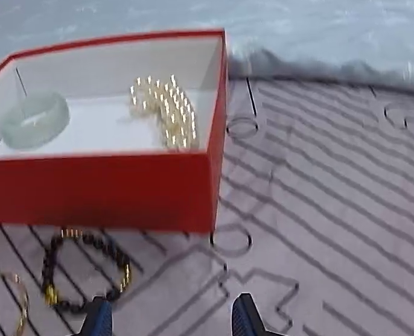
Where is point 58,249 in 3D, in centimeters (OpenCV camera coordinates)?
(-9.8, 5.3, 23.0)

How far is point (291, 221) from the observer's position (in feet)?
0.778

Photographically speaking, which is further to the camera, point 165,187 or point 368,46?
point 368,46

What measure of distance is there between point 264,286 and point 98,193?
112 millimetres

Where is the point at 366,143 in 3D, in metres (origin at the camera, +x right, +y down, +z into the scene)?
(0.133, -0.023, 0.293)

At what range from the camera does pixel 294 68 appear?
356mm

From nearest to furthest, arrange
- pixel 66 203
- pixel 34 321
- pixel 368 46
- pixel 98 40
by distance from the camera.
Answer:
1. pixel 34 321
2. pixel 66 203
3. pixel 98 40
4. pixel 368 46

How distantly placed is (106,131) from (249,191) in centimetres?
14.7

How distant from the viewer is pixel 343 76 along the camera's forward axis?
35.3 cm

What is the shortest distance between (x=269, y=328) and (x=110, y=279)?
0.099m

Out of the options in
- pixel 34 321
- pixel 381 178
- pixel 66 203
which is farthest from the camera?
pixel 381 178

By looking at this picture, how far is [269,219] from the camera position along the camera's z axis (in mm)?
239

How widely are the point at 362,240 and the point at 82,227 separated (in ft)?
0.609

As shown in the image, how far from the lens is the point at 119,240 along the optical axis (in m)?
0.234

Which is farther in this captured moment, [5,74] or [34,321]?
[5,74]

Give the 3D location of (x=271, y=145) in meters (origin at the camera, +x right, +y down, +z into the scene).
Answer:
(0.051, -0.018, 0.294)

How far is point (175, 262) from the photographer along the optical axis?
219 millimetres

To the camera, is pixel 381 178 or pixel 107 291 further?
pixel 381 178

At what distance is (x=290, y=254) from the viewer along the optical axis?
0.719 feet

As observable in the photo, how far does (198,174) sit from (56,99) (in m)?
0.222

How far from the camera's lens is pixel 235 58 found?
361 millimetres

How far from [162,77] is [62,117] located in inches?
4.09

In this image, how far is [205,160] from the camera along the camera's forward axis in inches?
7.58
